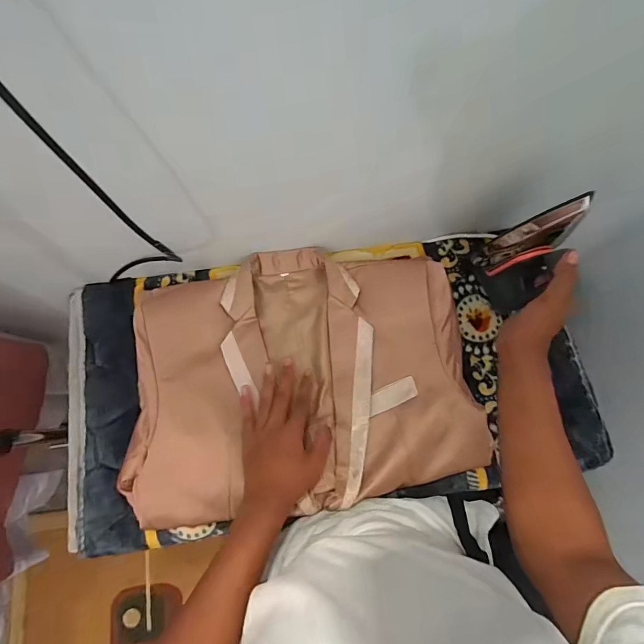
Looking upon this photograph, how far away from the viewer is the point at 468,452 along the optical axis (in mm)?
535

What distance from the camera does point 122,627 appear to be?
1.263m

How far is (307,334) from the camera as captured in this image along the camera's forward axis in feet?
1.934

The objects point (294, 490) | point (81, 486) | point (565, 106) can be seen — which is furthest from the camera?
point (565, 106)

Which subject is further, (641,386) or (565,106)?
(565,106)

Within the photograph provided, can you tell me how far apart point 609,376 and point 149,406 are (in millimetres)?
694

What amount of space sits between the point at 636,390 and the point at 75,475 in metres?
0.834

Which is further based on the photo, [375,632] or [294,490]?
[294,490]

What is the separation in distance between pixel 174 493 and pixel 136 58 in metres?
0.915

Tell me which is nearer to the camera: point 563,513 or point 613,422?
point 563,513

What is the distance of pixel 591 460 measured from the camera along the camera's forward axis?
21.95 inches

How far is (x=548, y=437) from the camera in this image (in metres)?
0.437

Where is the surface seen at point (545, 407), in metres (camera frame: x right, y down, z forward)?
(0.265, 0.101, 0.453)

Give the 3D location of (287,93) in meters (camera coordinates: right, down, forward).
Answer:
(-0.089, -0.583, 0.980)

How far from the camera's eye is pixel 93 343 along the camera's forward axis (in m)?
0.605

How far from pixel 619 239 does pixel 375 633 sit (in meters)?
0.594

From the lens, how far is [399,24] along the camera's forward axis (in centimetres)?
86.6

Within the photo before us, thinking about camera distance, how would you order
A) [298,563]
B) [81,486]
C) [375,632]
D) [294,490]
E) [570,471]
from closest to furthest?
[375,632], [298,563], [570,471], [294,490], [81,486]

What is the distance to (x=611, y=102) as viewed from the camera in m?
0.549

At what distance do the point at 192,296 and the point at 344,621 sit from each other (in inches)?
17.85

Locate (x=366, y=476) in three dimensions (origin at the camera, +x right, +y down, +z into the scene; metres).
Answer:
(0.061, 0.212, 0.525)

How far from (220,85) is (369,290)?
2.349 ft

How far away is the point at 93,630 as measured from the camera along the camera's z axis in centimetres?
140.3
